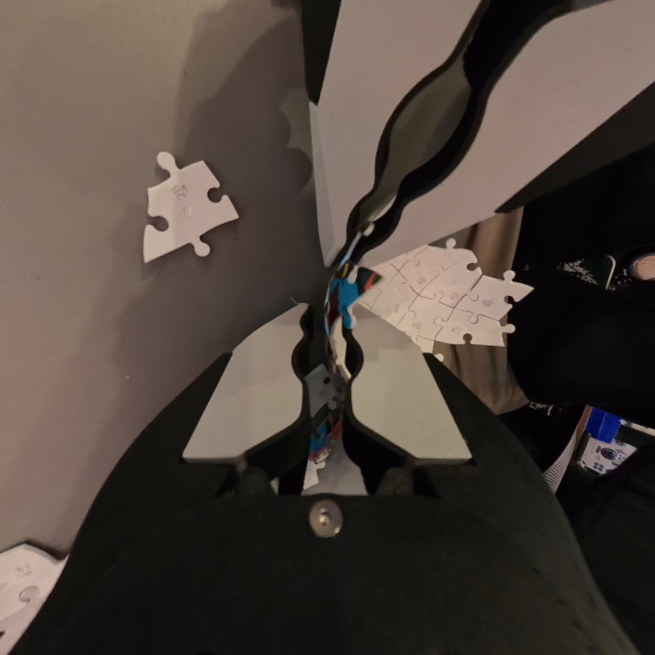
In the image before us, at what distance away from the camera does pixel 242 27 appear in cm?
10.5

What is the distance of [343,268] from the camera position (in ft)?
0.368

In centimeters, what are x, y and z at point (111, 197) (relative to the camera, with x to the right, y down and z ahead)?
(-7.5, -4.5, 9.5)

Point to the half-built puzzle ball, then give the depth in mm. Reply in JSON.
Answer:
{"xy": [443, 301], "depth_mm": 172}

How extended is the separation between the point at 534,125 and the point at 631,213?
0.269 metres

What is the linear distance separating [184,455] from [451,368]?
0.319 metres

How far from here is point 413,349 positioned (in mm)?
95

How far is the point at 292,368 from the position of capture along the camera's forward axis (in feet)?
0.285

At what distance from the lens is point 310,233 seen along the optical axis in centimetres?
14.4

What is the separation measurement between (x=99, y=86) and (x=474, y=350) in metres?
0.365

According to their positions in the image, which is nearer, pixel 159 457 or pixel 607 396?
pixel 159 457

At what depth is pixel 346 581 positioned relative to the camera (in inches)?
1.65

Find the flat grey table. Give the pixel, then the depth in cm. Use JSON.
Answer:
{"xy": [71, 106], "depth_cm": 8.4}

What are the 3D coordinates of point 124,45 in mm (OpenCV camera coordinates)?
(-65, -90, 88)

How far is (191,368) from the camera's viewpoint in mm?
125

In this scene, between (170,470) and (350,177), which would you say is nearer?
(170,470)

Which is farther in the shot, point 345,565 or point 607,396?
point 607,396

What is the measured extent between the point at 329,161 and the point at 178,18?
0.256ft

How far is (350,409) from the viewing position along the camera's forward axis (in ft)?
0.242
